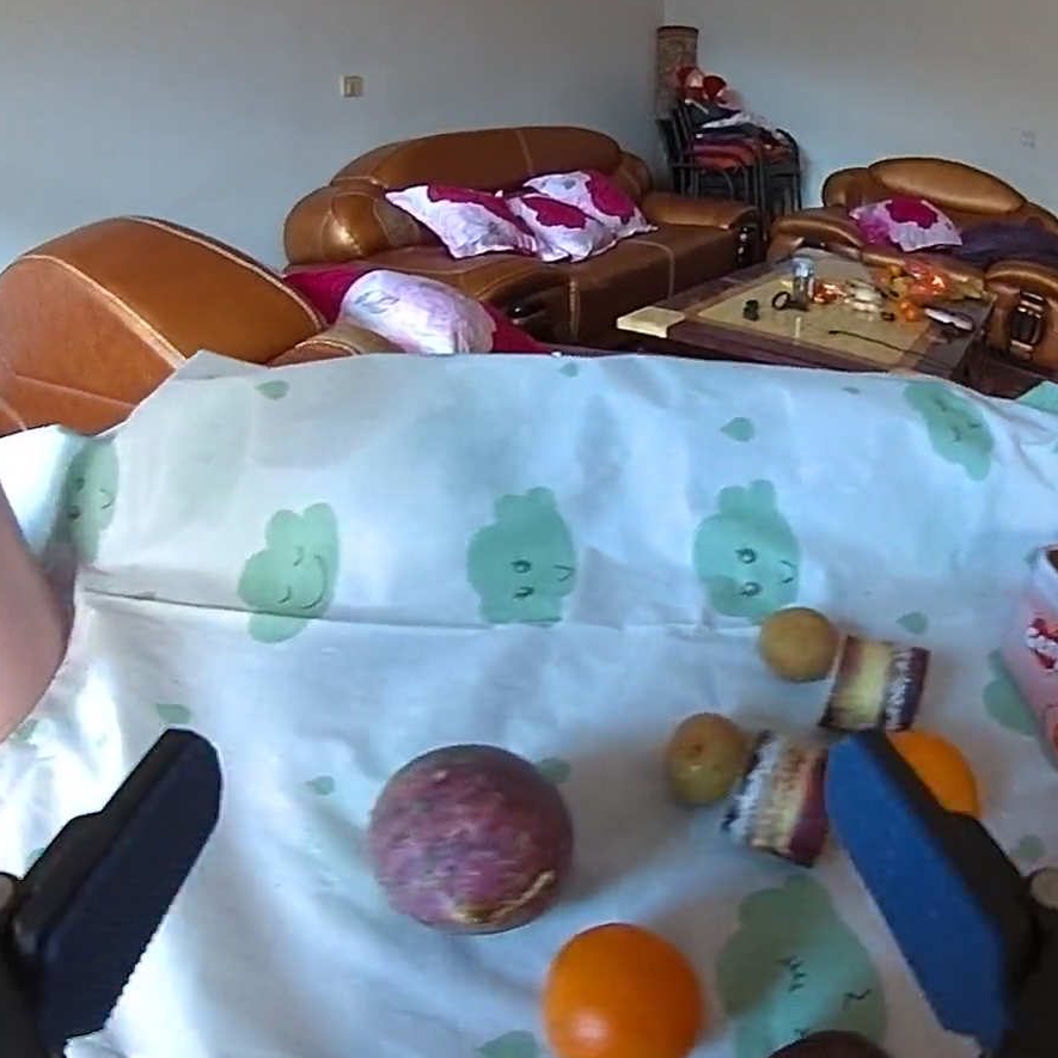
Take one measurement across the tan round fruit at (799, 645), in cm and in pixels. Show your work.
Physical size ≈ 2.6 cm
Edge pixels: (799, 607), (799, 682)
Size in pixels = 682 − 607 = 75 px
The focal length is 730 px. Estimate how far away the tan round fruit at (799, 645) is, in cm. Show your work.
Depth = focal length × physical size / size in pixels = 730 × 2.6 / 75 = 25.3 cm
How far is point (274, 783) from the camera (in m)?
0.21
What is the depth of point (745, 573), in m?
0.29
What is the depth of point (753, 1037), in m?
0.14
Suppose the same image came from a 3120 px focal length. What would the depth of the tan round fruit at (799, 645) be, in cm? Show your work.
Depth = focal length × physical size / size in pixels = 3120 × 2.6 / 75 = 108.2 cm
